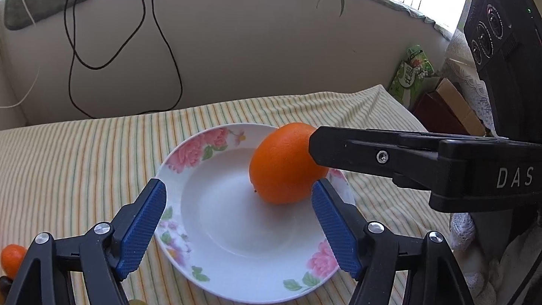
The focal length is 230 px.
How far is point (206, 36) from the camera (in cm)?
43.2
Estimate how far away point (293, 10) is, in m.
0.445
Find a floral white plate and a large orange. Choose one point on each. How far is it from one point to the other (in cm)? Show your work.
Floral white plate: at (250, 250), depth ≈ 16.6 cm
Large orange: at (283, 171), depth ≈ 17.1 cm
Difference in the image plane ≈ 7.2 cm
Depth difference = 17.1 - 16.6 = 0.5 cm
Distance = √(difference in the image plane² + depth difference²) = √(7.2² + 0.5²) = 7.2 cm
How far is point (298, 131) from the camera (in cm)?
18.0
